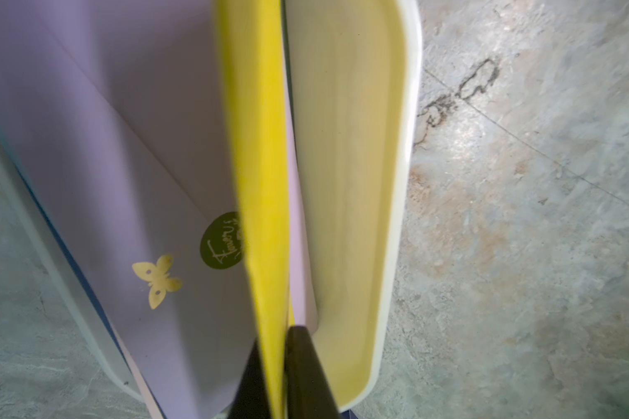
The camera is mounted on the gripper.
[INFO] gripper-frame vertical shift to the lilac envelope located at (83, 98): up 0.070 m
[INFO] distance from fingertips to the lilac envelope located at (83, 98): 0.097 m
